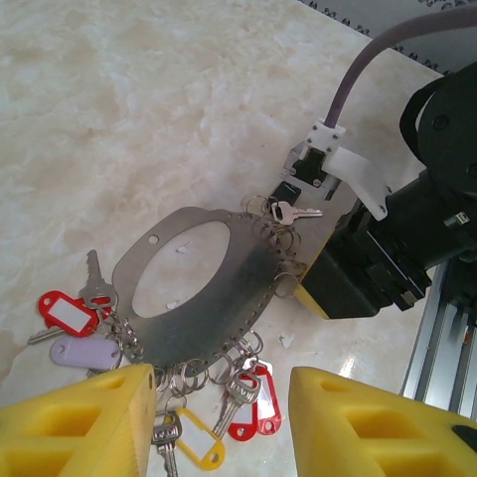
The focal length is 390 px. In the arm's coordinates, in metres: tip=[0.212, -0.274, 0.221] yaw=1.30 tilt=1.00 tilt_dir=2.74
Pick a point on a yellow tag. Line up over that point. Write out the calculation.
Yellow tag: pixel (199, 442)
Spot straight below the gripper: (163, 441)
Gap right in the image ≈ 0.025 m
Gap up in the image ≈ 0.000 m
Image right, in the arm's axes = (cos(yaw), sin(yaw)) = (cos(1.30), sin(1.30)) = (0.267, 0.964)
Image up, in the arm's axes = (-sin(yaw), cos(yaw)) = (-0.964, 0.267)
Move = gap right * image right + gap up * image up = 0.025 * (0.267, 0.964) + 0.000 * (-0.964, 0.267) = (0.007, 0.024) m
New position = tip + move = (0.212, -0.274) + (0.007, 0.024) = (0.219, -0.250) m
Length of the move = sqrt(0.007^2 + 0.024^2) = 0.025 m
Lined up to begin with (within 0.02 m)? 0.025 >= 0.02, so no
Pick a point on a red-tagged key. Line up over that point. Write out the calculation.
Red-tagged key: pixel (64, 312)
Spot straight below the gripper: (163, 441)
Gap right in the image ≈ -0.082 m
Gap up in the image ≈ 0.086 m
Image right, in the arm's axes = (cos(yaw), sin(yaw)) = (cos(1.30), sin(1.30)) = (0.267, 0.964)
Image up, in the arm's axes = (-sin(yaw), cos(yaw)) = (-0.964, 0.267)
Move = gap right * image right + gap up * image up = -0.082 * (0.267, 0.964) + 0.086 * (-0.964, 0.267) = (-0.105, -0.056) m
New position = tip + move = (0.212, -0.274) + (-0.105, -0.056) = (0.107, -0.330) m
Length of the move = sqrt((-0.105)^2 + (-0.056)^2) = 0.119 m
Lined up to begin with (within 0.02 m)? 0.119 >= 0.02, so no
